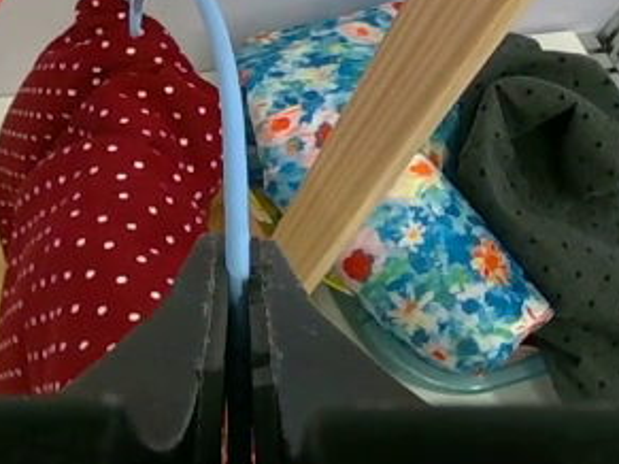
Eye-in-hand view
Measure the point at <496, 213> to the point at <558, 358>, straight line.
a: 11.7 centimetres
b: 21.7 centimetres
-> a
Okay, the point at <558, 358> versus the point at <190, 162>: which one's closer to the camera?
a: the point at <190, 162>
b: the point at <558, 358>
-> a
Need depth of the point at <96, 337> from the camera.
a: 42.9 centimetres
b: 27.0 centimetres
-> b
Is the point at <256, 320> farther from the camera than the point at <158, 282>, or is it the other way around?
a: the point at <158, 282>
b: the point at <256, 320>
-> a
